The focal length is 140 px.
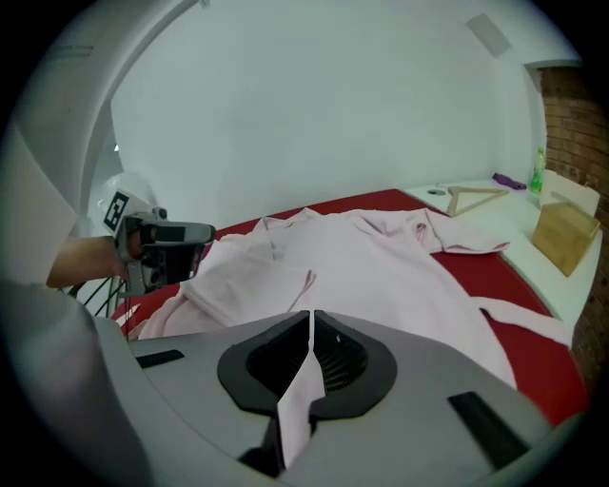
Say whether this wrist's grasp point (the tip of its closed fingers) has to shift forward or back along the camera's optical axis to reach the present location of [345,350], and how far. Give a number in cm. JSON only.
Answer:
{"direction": "back", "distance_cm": 3.9}

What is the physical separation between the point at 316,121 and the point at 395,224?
461mm

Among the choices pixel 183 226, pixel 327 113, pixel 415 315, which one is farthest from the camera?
pixel 327 113

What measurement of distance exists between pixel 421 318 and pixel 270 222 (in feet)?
1.54

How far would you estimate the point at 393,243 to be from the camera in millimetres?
220

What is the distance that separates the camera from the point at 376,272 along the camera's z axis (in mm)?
200

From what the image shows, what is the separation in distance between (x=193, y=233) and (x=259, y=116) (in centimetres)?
53.4

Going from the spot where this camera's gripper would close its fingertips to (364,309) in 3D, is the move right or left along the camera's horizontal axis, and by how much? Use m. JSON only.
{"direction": "right", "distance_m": 0.071}

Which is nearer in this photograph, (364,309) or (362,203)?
(364,309)

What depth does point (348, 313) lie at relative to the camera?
0.16m

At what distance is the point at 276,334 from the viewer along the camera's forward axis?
7.1 centimetres

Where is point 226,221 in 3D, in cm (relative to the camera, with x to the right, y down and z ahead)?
(-42.0, -10.3, 66.2)

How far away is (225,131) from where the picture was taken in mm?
451

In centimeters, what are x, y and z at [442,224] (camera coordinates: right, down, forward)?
(27.2, -3.4, 23.6)

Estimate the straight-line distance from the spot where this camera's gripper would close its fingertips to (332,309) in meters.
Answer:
0.08

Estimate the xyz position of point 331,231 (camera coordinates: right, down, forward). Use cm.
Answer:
(5.0, -2.3, 33.5)

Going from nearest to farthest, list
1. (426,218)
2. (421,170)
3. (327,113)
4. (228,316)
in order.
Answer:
(228,316)
(426,218)
(327,113)
(421,170)

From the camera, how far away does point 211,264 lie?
33.4 centimetres

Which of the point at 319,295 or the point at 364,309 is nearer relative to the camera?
the point at 364,309

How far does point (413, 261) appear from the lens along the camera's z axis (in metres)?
0.18

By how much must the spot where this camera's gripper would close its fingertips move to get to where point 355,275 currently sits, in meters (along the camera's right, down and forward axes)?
(0.075, -0.002, 0.102)

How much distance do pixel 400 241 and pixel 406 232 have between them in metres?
0.02

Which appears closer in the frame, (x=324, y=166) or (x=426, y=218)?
(x=426, y=218)

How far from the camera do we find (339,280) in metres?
0.21

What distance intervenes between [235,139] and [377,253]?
0.64m

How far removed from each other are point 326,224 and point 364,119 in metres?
0.42

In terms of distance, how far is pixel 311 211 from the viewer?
0.43 meters
